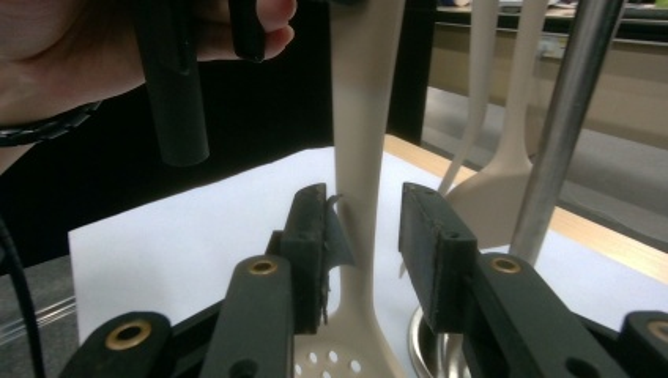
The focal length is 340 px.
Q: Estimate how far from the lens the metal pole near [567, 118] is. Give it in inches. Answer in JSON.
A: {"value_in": 7.0}
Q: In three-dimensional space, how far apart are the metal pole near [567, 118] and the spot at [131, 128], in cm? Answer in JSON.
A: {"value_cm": 102.0}
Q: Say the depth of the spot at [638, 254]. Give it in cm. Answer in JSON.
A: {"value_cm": 41.0}
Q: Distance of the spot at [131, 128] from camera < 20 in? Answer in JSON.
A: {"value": false}
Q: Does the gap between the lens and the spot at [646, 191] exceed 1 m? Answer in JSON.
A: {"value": true}
